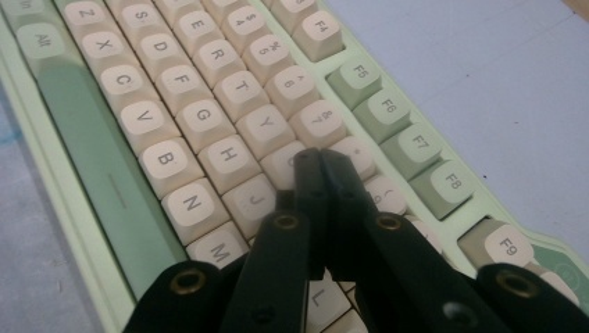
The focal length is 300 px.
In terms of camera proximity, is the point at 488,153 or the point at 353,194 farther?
the point at 488,153

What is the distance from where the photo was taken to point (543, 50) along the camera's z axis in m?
0.22

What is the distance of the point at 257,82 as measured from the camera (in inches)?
4.78

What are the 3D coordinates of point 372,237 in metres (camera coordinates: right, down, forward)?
(0.018, 0.016, 0.067)

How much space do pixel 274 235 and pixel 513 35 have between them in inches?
10.02

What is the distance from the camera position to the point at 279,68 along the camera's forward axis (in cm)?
12.5

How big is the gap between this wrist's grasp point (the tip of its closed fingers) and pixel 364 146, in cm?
2.4

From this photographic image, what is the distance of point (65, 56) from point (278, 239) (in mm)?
114

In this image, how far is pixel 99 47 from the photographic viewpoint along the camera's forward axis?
117 millimetres

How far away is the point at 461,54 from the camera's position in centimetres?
20.3

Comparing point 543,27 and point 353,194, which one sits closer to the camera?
point 353,194

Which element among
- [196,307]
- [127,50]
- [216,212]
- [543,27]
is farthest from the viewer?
[543,27]

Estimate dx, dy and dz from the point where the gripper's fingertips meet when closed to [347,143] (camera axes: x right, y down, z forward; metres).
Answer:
(0.012, -0.017, 0.001)

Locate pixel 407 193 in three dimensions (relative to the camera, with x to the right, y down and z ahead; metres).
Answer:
(0.044, 0.010, 0.115)

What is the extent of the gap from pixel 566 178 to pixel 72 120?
247mm

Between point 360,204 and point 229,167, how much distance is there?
0.167ft

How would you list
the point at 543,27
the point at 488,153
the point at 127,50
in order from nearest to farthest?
the point at 127,50 < the point at 488,153 < the point at 543,27

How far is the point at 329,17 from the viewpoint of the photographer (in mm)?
134

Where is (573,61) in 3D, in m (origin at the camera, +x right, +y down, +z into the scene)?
(0.206, -0.078, 0.221)

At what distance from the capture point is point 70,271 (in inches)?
4.34

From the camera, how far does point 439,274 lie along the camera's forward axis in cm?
5.6

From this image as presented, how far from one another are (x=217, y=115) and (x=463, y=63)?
0.567 ft

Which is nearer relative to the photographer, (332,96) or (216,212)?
(216,212)

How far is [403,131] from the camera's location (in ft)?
0.38

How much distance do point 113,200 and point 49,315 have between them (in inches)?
1.94

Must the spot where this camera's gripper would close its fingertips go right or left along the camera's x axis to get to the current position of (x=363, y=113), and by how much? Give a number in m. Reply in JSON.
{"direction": "right", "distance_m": 0.020}

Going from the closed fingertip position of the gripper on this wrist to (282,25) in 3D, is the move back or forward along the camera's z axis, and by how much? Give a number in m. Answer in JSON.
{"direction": "forward", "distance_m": 0.028}
